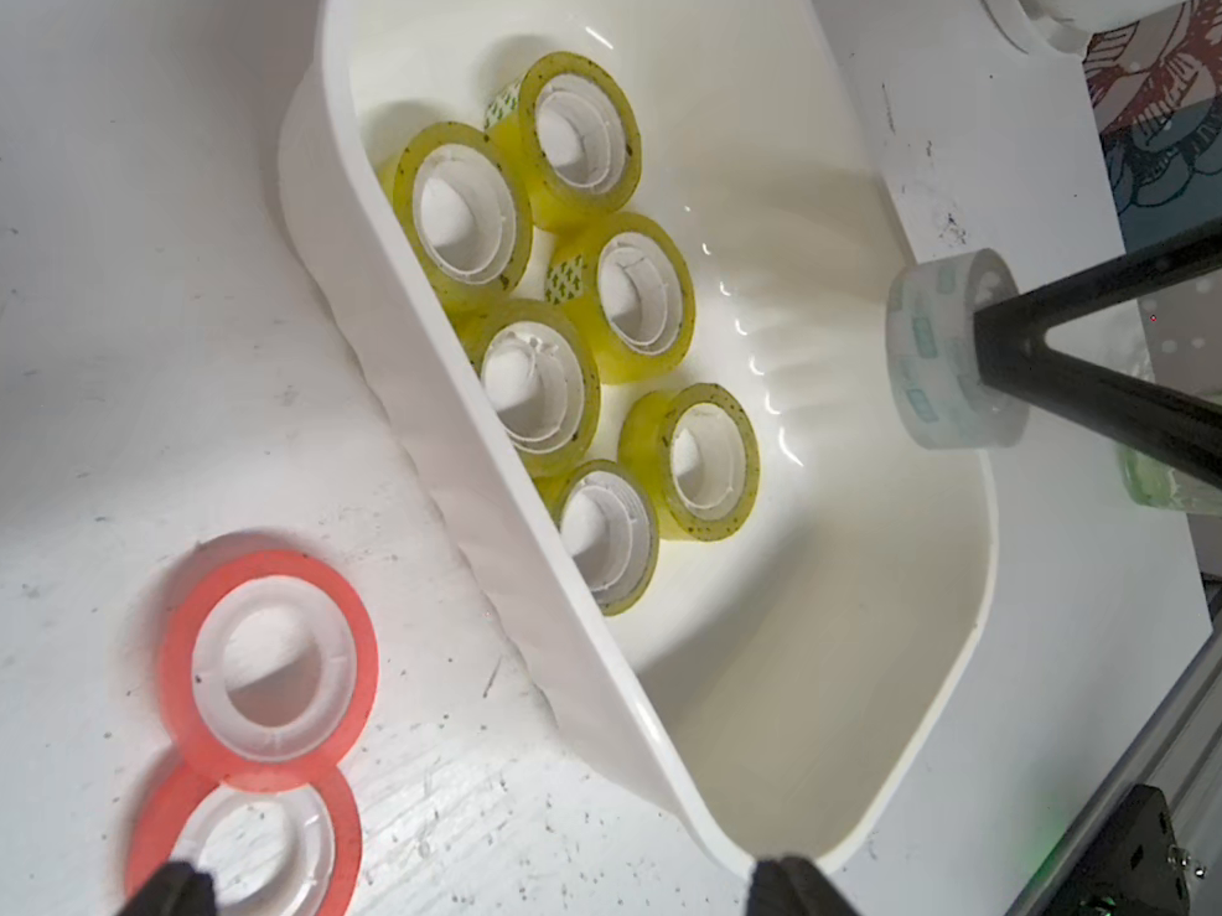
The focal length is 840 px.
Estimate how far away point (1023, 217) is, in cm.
43.9
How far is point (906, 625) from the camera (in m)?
0.275
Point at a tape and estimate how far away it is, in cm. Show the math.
Pixel: (688, 448)
Endpoints: (657, 392), (736, 531)
Span in the image = sqrt((736 - 657)^2 + (531 - 392)^2) = 160 px
Actual span: about 5.1 cm
Depth = focal length * actual span / span in the image = 840 * 5.1 / 160 = 26.8 cm
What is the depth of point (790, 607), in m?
0.301
